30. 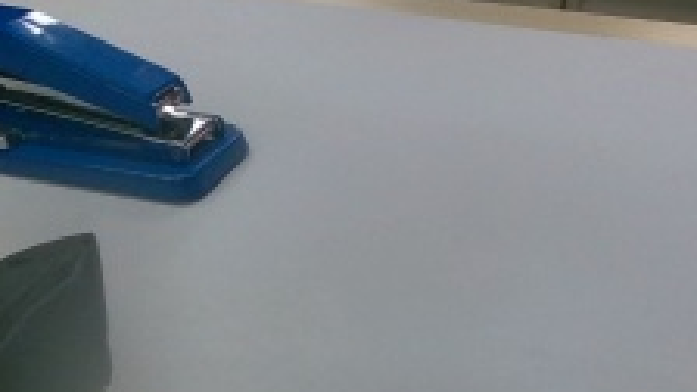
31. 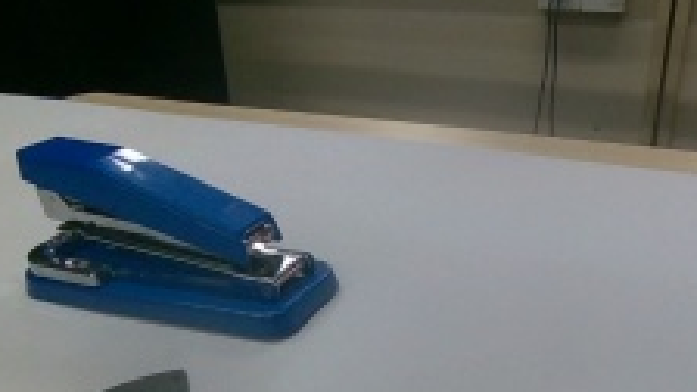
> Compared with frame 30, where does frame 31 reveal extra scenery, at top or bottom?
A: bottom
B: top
B
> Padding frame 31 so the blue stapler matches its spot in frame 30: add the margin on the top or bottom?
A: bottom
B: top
A
